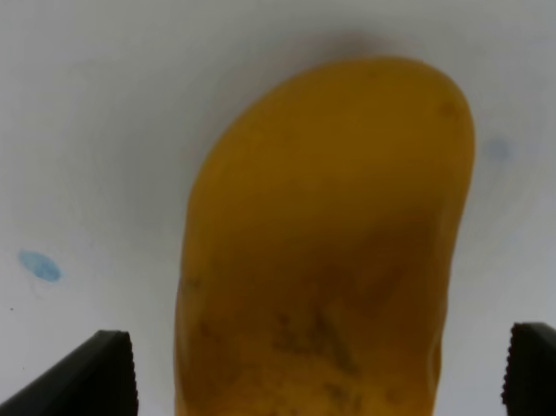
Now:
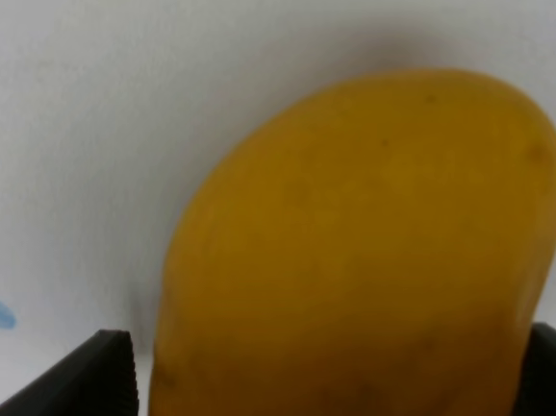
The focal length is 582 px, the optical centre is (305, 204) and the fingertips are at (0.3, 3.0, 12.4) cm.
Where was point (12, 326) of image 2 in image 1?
[58, 279]
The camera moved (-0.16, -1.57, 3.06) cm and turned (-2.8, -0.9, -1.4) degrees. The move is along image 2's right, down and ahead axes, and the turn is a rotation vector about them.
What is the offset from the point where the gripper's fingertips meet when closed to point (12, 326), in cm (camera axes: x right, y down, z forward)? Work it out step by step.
In image 1: (58, 279)
Lens distortion: small
With the camera's turn undone = (58, 279) rotated by (2.8, 0.9, 1.4) degrees = (68, 244)
Shift in y = 244 − 326 = -82 px
Pixels from centre = 244 − 204 = 40 px
Depth = (focal length × move down − pixels from centre × move ahead) ÷ shift = (582 × (-1.57) − 40 × 3.06) ÷ (-82) = (-913.74 − 122.4) ÷ (-82) = -1036.14 ÷ (-82) = 12.6 cm
Right of the camera = (x − centre x) × depth ÷ focal length = (12 − 305) × 12.6 ÷ 582 = -6.3 cm
Down from the camera = (y − centre y) × depth ÷ focal length = (326 − 204) × 12.6 ÷ 582 = 2.6 cm
From the fingertips = (right, down, depth) − fingertips = (-6.3, 2.6, 12.6) − (0.3, 3.0, 12.4) = (-6.6, -0.4, 0.2) cm
Would the fingertips close on that exact spot? no
